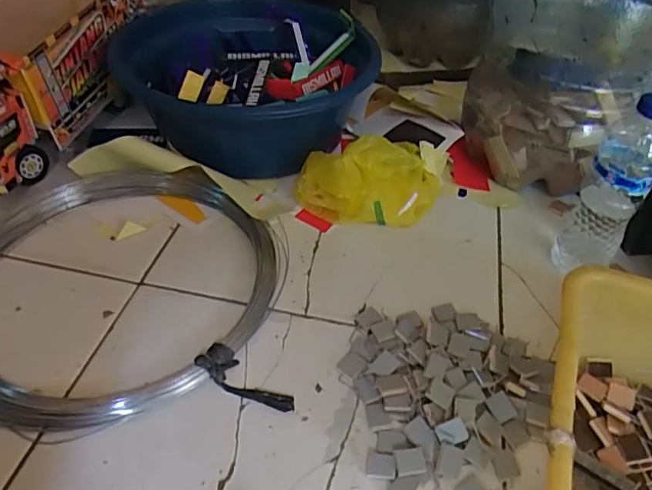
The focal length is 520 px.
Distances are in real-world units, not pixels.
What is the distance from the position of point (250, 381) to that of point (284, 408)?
44 millimetres

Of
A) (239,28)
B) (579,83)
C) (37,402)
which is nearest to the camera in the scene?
(37,402)

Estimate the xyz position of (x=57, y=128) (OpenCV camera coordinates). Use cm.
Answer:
(-34.2, -15.0, 68.7)

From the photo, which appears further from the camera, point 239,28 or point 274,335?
point 239,28

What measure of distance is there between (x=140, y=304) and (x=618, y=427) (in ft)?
1.582

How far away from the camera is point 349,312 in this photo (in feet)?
1.865

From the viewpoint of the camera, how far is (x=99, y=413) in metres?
0.476

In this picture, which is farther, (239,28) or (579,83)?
(239,28)

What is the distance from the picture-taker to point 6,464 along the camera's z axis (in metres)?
0.459

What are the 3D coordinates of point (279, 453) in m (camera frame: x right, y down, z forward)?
(-0.039, 0.179, 0.466)

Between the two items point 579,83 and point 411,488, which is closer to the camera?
point 411,488

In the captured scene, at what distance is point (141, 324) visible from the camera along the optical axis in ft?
1.846

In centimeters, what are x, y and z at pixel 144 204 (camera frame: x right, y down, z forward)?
(-22.8, -5.2, 67.6)

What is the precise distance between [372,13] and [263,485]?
0.889 meters

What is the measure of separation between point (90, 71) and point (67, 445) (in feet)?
1.639

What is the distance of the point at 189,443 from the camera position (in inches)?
18.58

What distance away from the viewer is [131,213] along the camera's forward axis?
2.171 feet

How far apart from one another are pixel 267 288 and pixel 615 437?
0.367m

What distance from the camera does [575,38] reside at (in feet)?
1.803

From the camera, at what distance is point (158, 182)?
680 mm

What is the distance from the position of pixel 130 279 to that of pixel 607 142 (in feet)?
1.788

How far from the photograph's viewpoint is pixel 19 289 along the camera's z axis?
58.6cm

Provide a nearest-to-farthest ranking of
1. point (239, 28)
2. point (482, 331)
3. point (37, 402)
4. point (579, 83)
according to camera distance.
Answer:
point (37, 402) → point (482, 331) → point (579, 83) → point (239, 28)
